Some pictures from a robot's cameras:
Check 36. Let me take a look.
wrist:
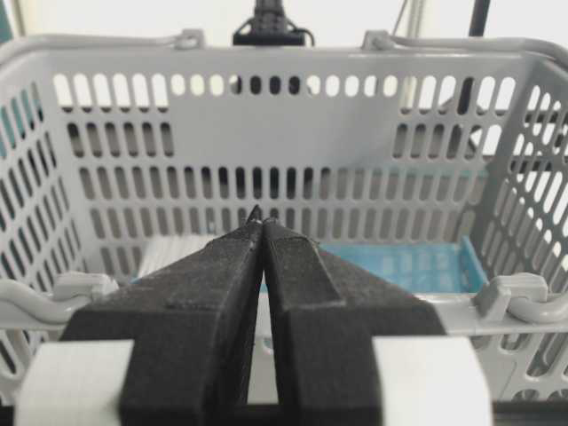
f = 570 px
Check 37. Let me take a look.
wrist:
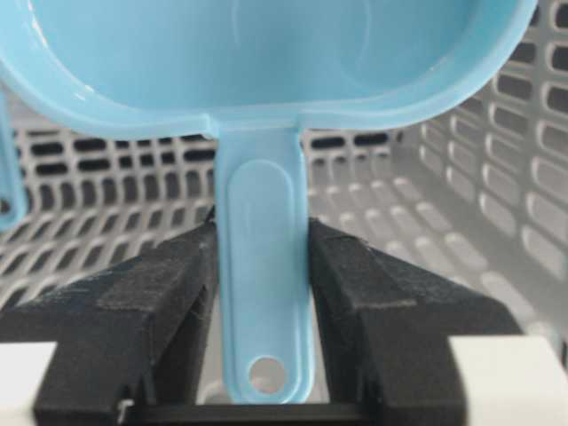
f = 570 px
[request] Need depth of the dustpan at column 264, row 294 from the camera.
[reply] That's 149 millimetres.
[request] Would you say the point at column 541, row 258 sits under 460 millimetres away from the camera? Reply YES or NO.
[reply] YES
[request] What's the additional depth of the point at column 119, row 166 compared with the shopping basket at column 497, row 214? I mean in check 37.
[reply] 107 millimetres farther.
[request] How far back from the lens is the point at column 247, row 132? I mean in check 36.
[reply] About 409 millimetres from the camera.
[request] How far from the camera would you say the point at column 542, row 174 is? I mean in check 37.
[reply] Its depth is about 243 millimetres.
